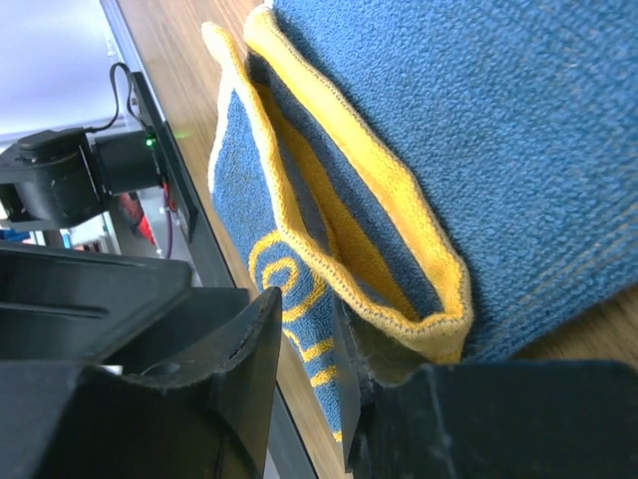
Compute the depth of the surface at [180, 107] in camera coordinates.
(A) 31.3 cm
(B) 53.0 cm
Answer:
A
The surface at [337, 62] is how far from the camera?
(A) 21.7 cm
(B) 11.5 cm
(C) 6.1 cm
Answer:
B
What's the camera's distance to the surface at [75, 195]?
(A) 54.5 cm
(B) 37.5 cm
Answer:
B
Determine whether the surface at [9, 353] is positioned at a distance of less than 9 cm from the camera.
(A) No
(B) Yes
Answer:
A
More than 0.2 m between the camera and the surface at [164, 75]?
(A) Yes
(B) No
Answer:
A
